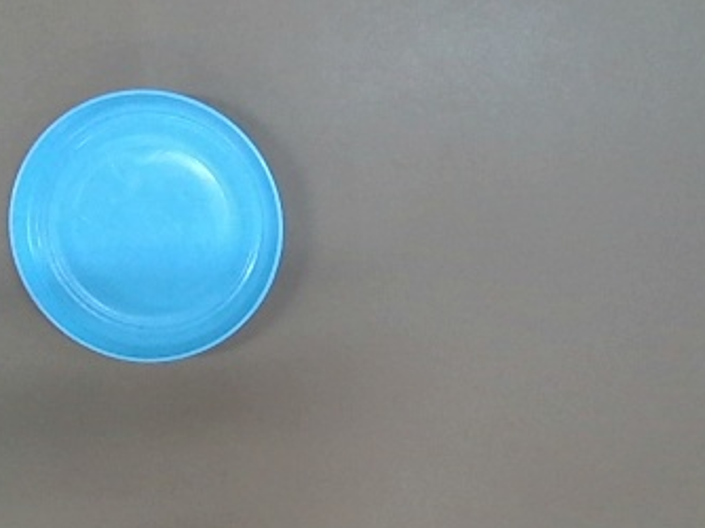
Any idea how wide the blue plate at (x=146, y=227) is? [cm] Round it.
Just about 20 cm.
